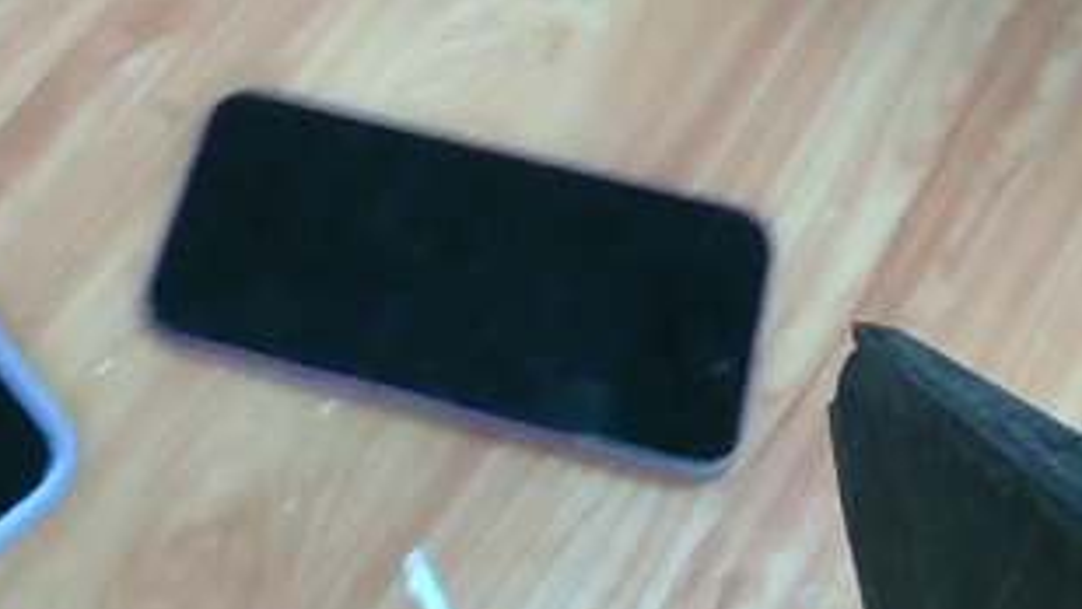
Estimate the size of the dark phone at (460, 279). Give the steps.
Physical size ≈ 14.4 cm
Edge pixels: (175, 212), (754, 350)
Size in pixels = √((754 − 175)² + (350 − 212)²) = 595 px
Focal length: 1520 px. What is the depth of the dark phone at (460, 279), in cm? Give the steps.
Distance from the camera = focal length × physical size ÷ size in pixels = 1520 × 14.4 ÷ 595 = 36.8 cm
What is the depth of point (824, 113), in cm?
40.2
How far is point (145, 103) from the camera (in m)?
0.394
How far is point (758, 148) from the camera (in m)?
0.397
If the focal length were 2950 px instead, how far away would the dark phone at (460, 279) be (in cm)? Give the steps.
Distance from the camera = focal length × physical size ÷ size in pixels = 2950 × 14.4 ÷ 595 = 71.4 cm
